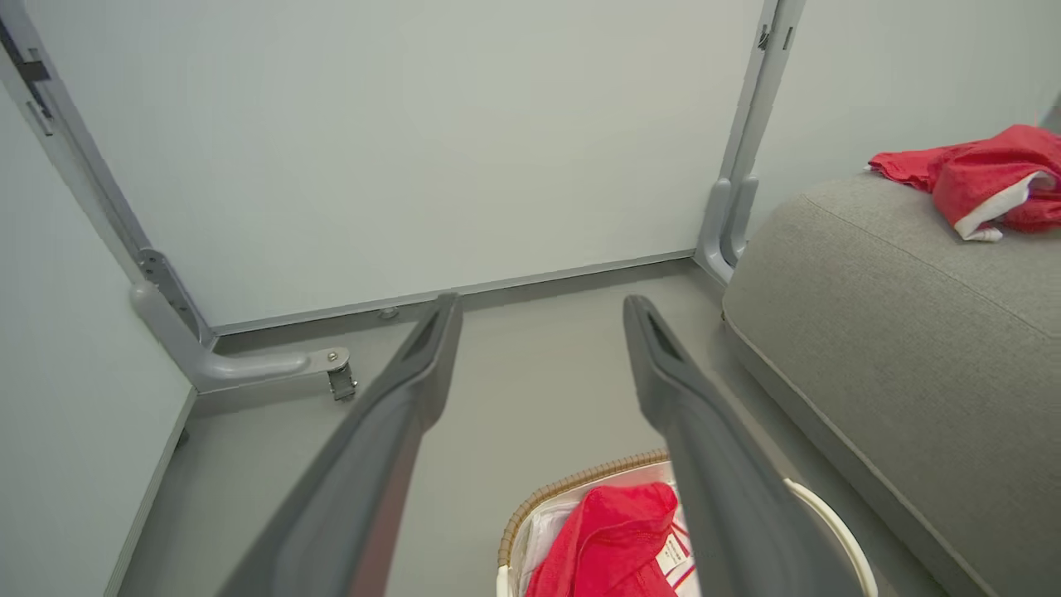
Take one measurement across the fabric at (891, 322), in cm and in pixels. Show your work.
Actual size ≈ 42.6 cm
Opposite edges: (891, 182), (891, 528)
Apparent size = 528 - 182 = 346 px
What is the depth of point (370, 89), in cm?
55.6
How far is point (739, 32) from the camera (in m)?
0.65
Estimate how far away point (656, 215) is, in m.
0.82
